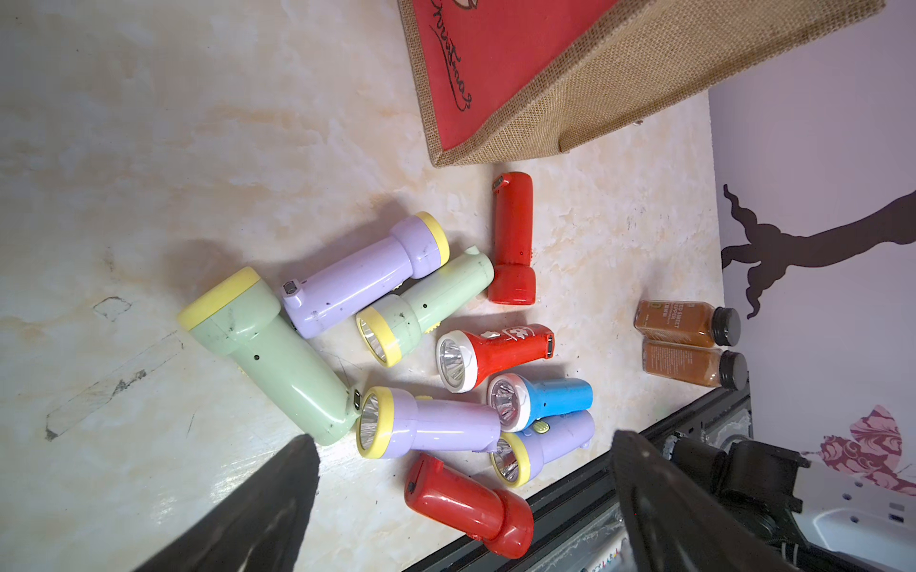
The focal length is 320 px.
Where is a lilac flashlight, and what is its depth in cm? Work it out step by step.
Pixel: (335, 292)
Edge pixels: (288, 315), (443, 232)
Span in pixels = √((443 − 288)² + (315 − 232)²) = 176 px
True span ≈ 11.9 cm
Distance = focal length × true span / span in pixels = 320 × 11.9 / 176 = 21.6 cm
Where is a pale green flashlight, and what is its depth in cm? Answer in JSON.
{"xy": [399, 318], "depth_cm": 22.9}
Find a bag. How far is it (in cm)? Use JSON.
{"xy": [536, 74], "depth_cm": 19.5}
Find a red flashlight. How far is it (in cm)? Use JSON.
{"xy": [491, 515], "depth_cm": 27.5}
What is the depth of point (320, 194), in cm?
24.5
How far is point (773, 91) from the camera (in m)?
0.604
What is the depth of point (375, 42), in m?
0.271
